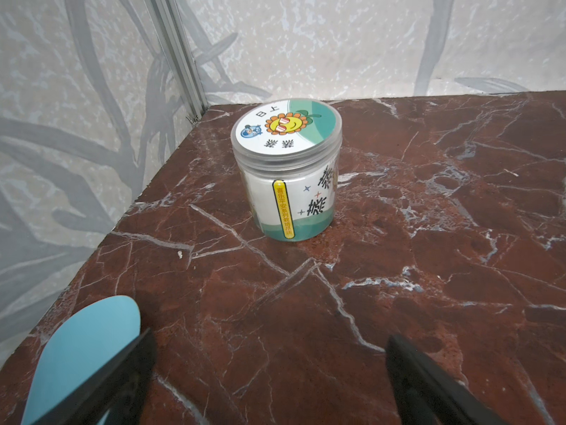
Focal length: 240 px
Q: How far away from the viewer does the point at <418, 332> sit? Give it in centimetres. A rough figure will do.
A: 16 cm
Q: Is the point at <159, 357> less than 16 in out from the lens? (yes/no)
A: yes
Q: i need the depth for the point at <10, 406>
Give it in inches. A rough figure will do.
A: 6 in
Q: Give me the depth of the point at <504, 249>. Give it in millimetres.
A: 192 mm
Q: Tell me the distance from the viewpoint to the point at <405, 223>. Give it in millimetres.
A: 218 mm
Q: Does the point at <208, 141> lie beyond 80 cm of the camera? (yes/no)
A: no
